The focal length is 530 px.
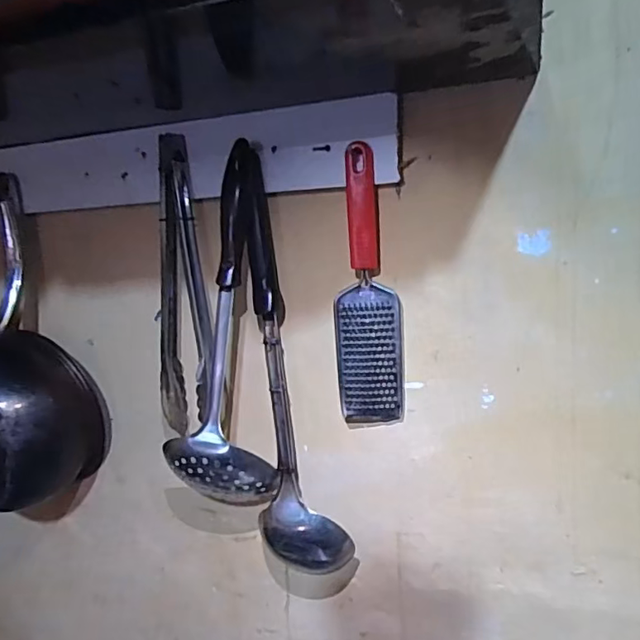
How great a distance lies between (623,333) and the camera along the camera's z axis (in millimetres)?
393

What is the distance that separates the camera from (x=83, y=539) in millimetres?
646

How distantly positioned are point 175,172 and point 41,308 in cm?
25.2

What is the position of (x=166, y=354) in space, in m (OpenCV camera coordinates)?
(-0.151, 0.034, 0.527)

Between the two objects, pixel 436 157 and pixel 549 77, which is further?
pixel 436 157

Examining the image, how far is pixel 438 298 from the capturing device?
44.0cm

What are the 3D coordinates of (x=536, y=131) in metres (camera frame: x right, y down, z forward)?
(0.159, -0.139, 0.394)

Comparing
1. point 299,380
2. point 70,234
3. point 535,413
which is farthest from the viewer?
point 70,234

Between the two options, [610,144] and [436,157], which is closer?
[610,144]

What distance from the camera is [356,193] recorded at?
434 mm

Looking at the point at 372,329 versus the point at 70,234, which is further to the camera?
the point at 70,234

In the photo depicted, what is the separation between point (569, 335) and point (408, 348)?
126mm

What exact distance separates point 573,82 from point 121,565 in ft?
2.172

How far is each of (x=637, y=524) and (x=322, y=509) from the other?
259 millimetres

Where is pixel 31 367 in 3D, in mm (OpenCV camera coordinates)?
(-281, 46, 522)

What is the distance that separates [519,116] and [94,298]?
1.517ft

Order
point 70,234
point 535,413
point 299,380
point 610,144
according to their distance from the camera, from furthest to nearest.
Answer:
1. point 70,234
2. point 299,380
3. point 535,413
4. point 610,144

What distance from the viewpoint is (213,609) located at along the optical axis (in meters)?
0.577

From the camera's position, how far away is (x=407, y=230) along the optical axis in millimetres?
444

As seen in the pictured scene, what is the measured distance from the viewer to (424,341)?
17.72 inches

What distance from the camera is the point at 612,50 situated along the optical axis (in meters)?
0.368

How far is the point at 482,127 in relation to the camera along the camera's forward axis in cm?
41.3

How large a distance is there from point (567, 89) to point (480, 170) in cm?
7.9
